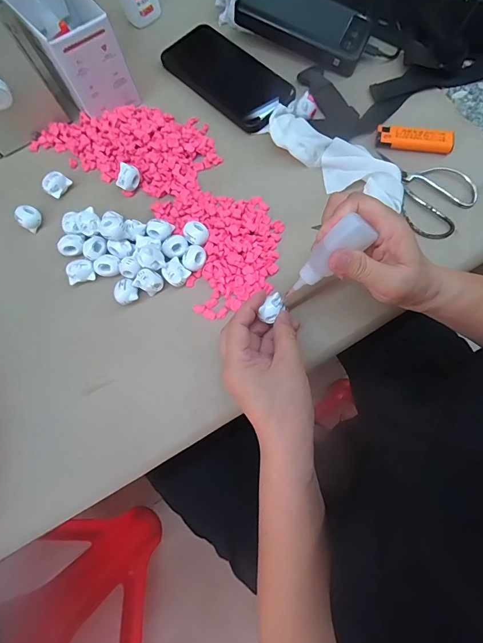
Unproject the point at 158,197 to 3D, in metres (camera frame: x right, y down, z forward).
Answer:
(-0.089, -0.135, 0.376)

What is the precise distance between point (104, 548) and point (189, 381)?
716mm

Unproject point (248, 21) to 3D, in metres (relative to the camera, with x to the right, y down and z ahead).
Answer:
(0.008, -0.353, 0.392)

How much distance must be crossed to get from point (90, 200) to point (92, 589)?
2.584 ft

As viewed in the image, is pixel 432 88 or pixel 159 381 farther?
pixel 432 88

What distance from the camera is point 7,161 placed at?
405mm

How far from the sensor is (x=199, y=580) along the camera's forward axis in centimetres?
103.7

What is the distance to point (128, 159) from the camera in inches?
14.98

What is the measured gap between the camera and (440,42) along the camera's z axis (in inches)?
14.59

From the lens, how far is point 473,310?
0.961 ft

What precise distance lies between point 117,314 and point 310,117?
0.30 metres

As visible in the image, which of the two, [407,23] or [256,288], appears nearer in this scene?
[256,288]

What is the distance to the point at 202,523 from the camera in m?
0.50

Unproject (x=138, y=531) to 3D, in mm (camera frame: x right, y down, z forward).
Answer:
(-254, 524, 911)

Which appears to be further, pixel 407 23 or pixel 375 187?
pixel 407 23

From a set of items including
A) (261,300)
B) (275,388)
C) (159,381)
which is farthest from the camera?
(159,381)

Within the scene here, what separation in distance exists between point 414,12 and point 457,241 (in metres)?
0.28

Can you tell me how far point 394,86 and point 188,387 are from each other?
40.8 cm

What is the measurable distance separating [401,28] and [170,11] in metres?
0.35

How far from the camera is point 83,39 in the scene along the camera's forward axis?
1.071ft

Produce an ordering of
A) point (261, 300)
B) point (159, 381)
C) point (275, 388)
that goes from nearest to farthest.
point (275, 388), point (261, 300), point (159, 381)

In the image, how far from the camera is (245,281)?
0.34 metres

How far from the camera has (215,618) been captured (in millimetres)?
996
